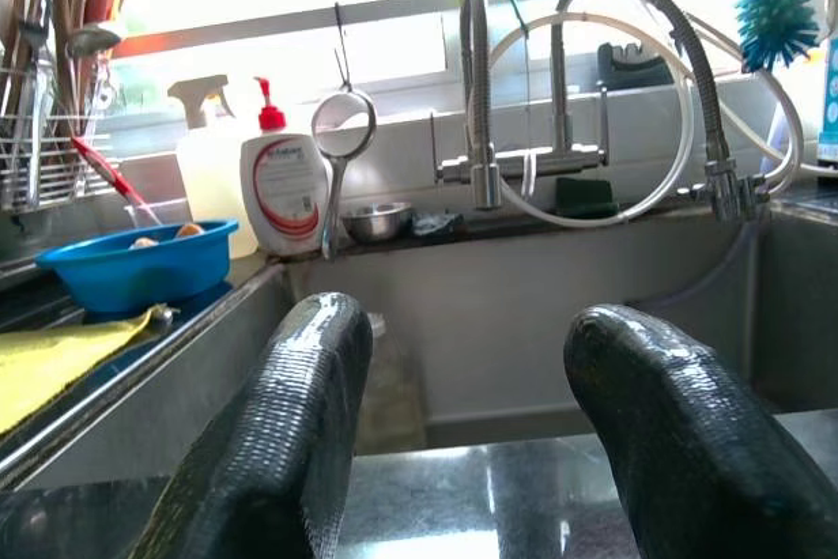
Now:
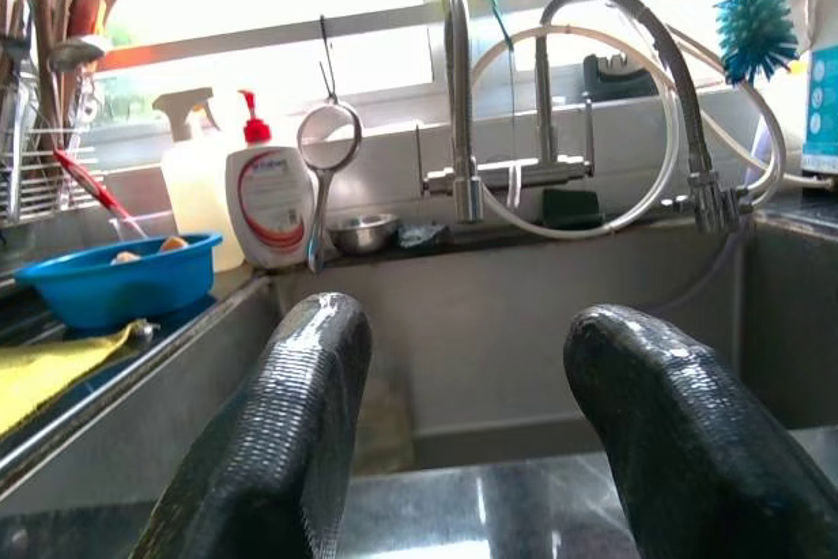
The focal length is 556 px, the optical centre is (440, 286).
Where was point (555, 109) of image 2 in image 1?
[570, 98]
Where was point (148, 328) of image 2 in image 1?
[168, 312]
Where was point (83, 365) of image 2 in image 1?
[107, 347]
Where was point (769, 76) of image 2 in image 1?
[788, 64]
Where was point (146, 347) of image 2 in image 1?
[167, 331]
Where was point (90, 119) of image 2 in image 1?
[105, 106]
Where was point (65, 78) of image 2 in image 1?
[82, 64]
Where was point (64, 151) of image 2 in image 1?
[81, 138]
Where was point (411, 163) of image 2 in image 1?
[425, 152]
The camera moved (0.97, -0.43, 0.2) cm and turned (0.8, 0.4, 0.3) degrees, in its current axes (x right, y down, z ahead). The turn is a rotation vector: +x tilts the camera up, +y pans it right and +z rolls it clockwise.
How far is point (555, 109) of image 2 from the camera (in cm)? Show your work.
In image 1: (570, 98)
Lens distortion: small
With the camera's turn undone = (570, 98) rotated by (-0.8, -0.4, -0.3) degrees = (564, 106)
Disparity in x = 564 - 555 = 9 px, too small to triangulate
Depth by eye ~ 59.5 cm
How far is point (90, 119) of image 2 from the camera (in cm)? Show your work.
In image 1: (105, 106)
Lens distortion: small
With the camera's turn undone = (105, 106) rotated by (-0.8, -0.4, -0.3) degrees = (100, 116)
Disparity in x = 100 - 90 = 10 px
Pixels from centre = 100 - 440 = -340 px
Depth = (focal length * move right - pixels from centre * move ahead) / disparity = (556 * 0.97 - (-340) * 0.2) / 10 = (539.32 - (-68)) / 10 = 607.32 / 10 = 60.7 cm
